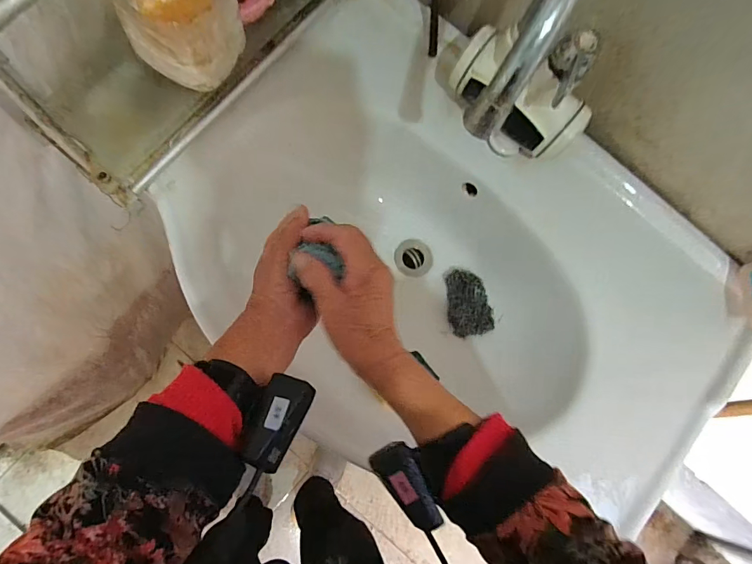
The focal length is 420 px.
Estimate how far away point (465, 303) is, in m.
0.63
